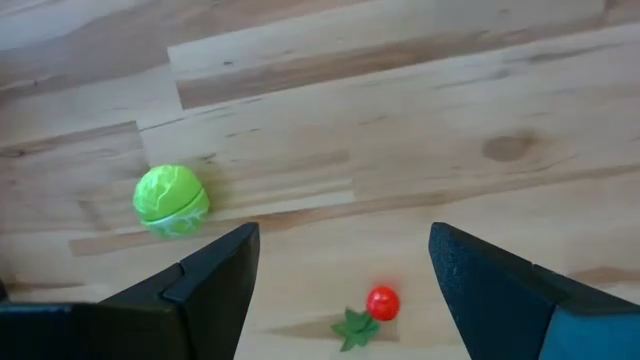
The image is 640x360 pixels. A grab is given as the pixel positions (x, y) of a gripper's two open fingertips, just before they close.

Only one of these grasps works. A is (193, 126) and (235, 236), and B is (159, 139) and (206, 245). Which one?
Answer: B

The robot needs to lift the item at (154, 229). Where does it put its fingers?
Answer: [[155, 151], [209, 235]]

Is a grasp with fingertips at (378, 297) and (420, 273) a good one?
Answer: No

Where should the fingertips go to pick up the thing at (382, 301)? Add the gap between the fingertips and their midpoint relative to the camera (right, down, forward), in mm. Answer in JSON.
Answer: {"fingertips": [[352, 299], [411, 294]], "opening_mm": 46, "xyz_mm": [46, 89, 253]}

